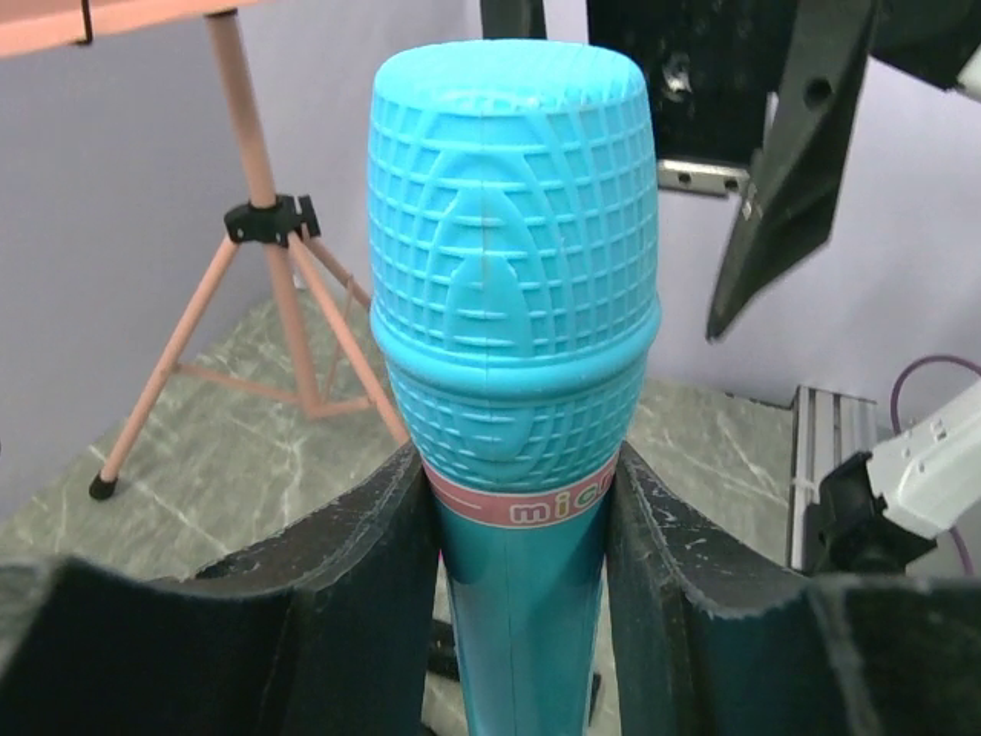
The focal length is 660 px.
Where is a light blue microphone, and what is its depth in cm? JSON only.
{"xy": [511, 138], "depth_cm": 7.7}
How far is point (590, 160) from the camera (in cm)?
8.1
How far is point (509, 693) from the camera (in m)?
0.14
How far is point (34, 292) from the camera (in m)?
0.59
